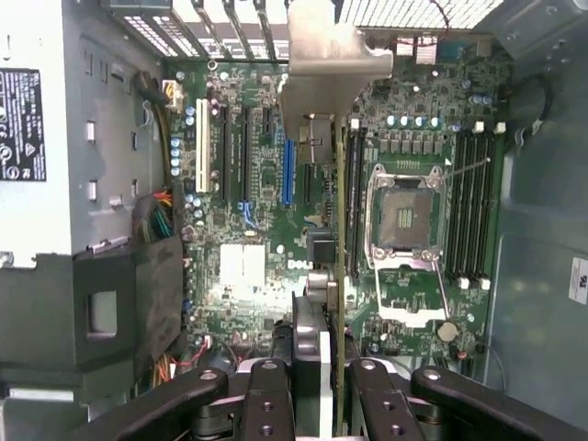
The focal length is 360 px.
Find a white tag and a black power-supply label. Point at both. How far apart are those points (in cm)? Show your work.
White tag: at (579, 279), depth ≈ 24.7 cm
Black power-supply label: at (18, 119), depth ≈ 20.8 cm
Difference across the image ≈ 37.1 cm
Depth difference = 24.7 - 20.8 = 3.9 cm
Distance = sqrt(difference across the image^2 + depth difference^2) = sqrt(37.1^2 + 3.9^2) = 37.3 cm
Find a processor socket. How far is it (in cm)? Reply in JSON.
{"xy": [405, 215], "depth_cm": 35.2}
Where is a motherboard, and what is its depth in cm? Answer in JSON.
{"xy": [249, 184], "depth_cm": 35.1}
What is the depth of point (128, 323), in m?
0.25
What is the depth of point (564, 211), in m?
0.26
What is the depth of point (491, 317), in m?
0.36
